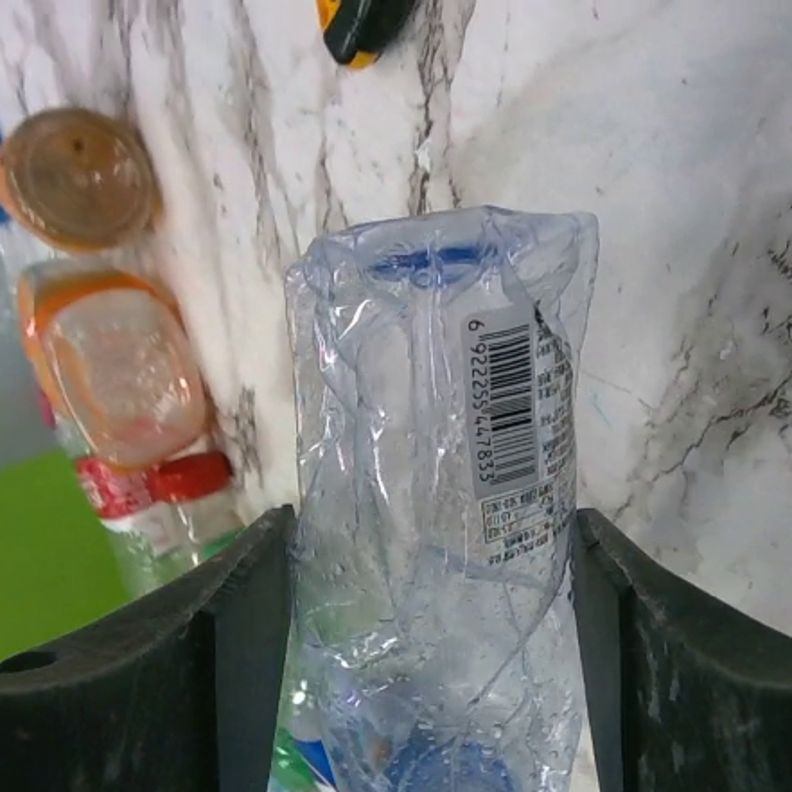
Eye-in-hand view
Would the yellow utility knife at pixel x=360, y=27 remain out ahead of the end effector after it moves 5 cm forward? Yes or no?
yes
The gripper must shift which way to line up with the yellow utility knife at pixel x=360, y=27, left or right? Tell me briefly.
The yellow utility knife at pixel x=360, y=27? left.
